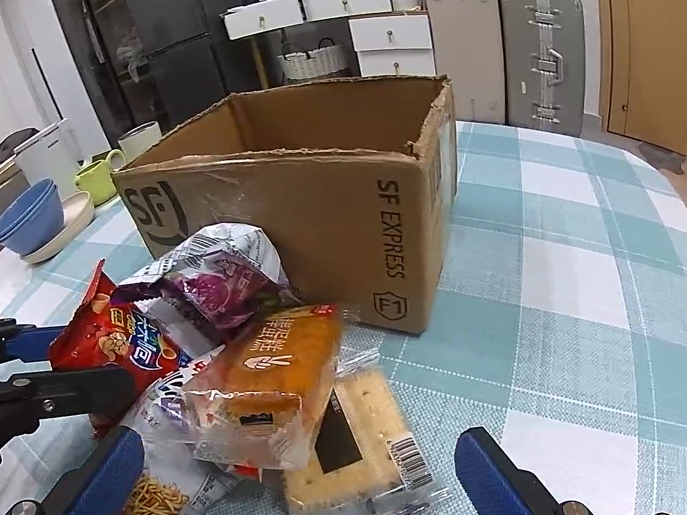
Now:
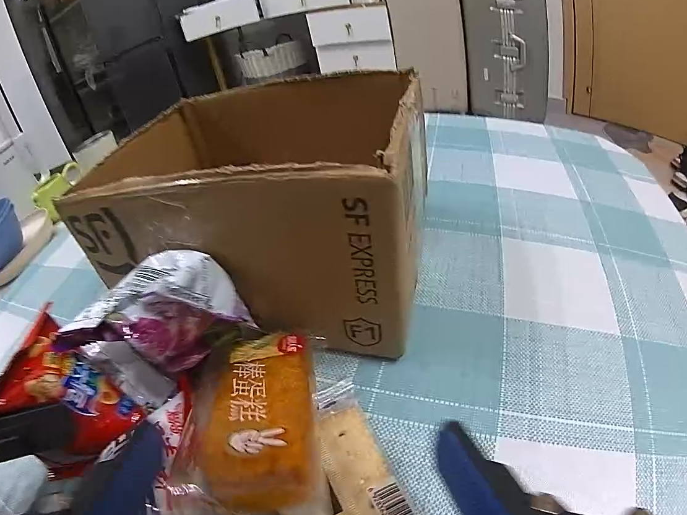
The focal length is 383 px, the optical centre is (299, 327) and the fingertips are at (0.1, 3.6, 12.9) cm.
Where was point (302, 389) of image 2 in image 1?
[324, 338]
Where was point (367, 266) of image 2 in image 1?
[396, 242]
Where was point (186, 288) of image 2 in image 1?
[243, 252]
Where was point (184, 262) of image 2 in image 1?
[237, 232]
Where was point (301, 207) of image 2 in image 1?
[342, 187]
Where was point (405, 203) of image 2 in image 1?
[431, 190]
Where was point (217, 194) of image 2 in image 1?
[269, 173]
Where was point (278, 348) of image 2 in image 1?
[311, 311]
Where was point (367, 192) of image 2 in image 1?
[398, 175]
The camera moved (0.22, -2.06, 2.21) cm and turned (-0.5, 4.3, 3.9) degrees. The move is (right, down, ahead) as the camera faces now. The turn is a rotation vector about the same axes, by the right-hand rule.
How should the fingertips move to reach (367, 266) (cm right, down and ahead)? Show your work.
Match in image 1: (396, 242)
Lens distortion: too large to triangulate
Depth ≈ 17.2 cm
Right of the camera = (x - centre x) · depth / focal length = (367 - 299) · 17.2 / 383 = 3.1 cm
Down from the camera = (y - centre y) · depth / focal length = (266 - 327) · 17.2 / 383 = -2.7 cm
From the fingertips = (right, down, depth) - fingertips = (3.1, -2.7, 17.2) - (0.1, 3.6, 12.9) = (3.0, -6.3, 4.3) cm
Between the fingers? no
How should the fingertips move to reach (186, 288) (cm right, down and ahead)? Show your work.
Match in image 1: (243, 252)
Lens distortion: small
Corrected for the turn = (243, 252) rotated by (0.5, -4.3, -3.9) degrees = (208, 252)
Shift in y = 252 - 288 = -36 px
Pixels from centre = 252 - 327 = -75 px
Depth = (focal length · move down - pixels from centre · move ahead) / shift = (383 · (-2.06) - (-75) · 2.21) / (-36) = (-788.98 - (-165.75)) / (-36) = -623.23 / (-36) = 17.3 cm
Right of the camera ≈ -5.3 cm
Down from the camera ≈ -1.8 cm
From the fingertips = (right, down, depth) - fingertips = (-5.3, -1.8, 17.3) - (0.1, 3.6, 12.9) = (-5.4, -5.4, 4.4) cm
Between the fingers? no
